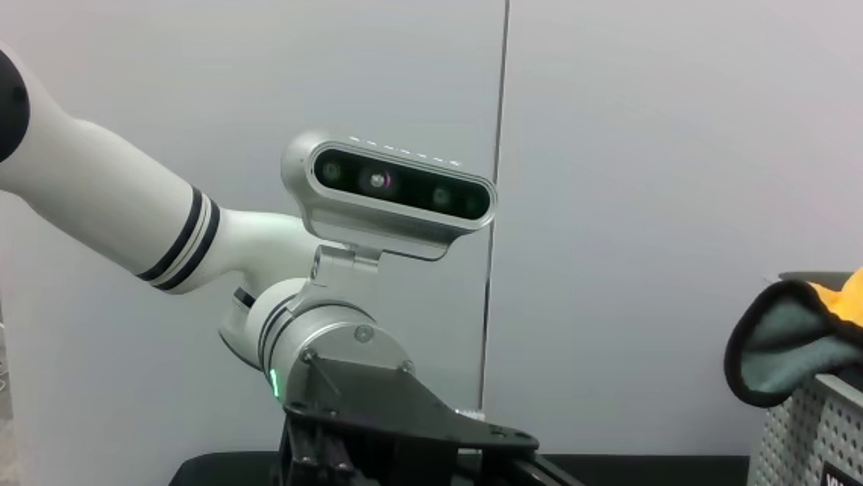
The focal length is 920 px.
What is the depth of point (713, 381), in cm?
80.0
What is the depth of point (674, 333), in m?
0.784
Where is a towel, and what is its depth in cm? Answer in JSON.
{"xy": [786, 342], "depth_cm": 52.5}
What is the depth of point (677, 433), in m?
0.814
